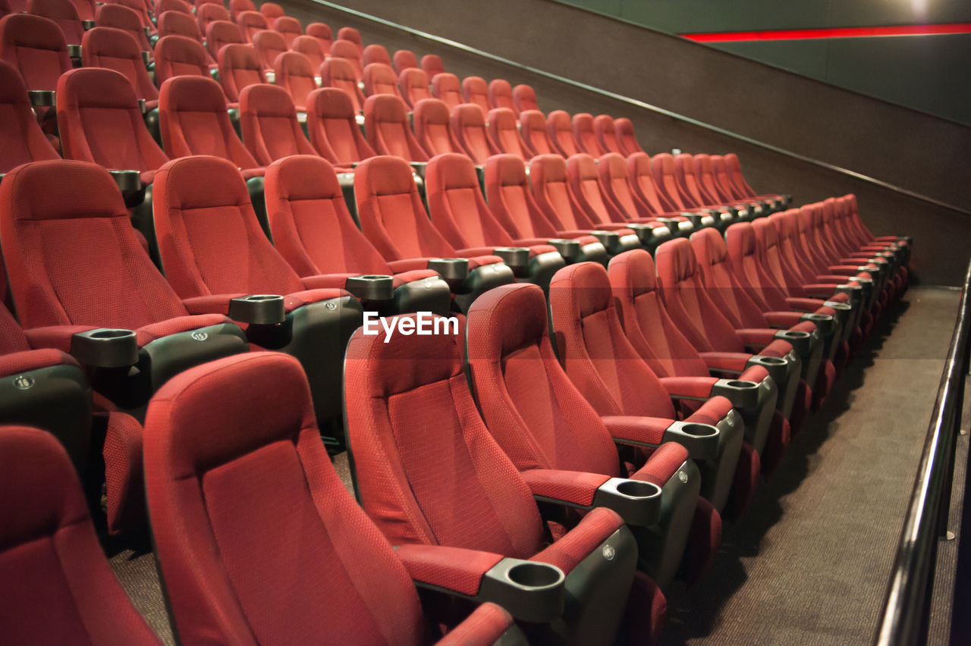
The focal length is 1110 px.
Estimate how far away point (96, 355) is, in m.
1.931
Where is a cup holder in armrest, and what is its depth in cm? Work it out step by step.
Position in the image: (526, 589)
Endpoints: (482, 579), (565, 597)
Size in the image = √((565 - 482)² + (597 - 579)²) = 85 px
Physical size ≈ 12.4 cm
Depth = focal length × physical size / size in the image = 1110 × 12.4 / 85 = 161.9 cm
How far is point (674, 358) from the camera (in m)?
2.881
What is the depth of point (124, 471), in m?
1.907
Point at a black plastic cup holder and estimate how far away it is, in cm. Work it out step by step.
Position in the image: (105, 347)
Endpoints: (71, 346), (137, 349)
Size in the image = √((137 - 71)² + (349 - 346)²) = 66 px
Physical size ≈ 11.6 cm
Depth = focal length × physical size / size in the image = 1110 × 11.6 / 66 = 195.1 cm
